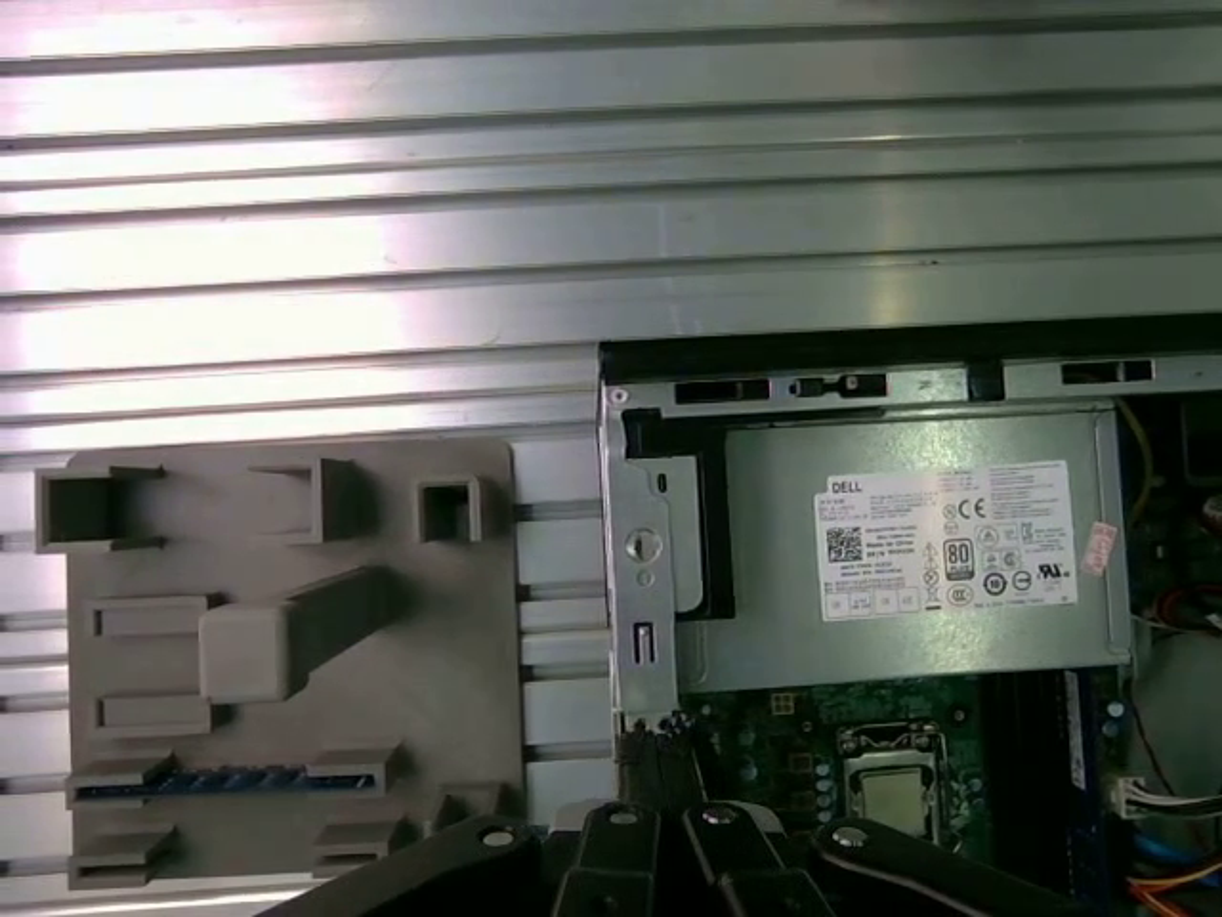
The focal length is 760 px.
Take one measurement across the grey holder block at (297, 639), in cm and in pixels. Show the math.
Real size: about 2.9 cm
Edge pixels: (285, 594), (308, 677)
Size in the image = sqrt((308 - 285)^2 + (677 - 594)^2) = 86 px
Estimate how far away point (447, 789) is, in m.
0.36
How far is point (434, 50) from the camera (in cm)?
38.4
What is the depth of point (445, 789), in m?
0.36
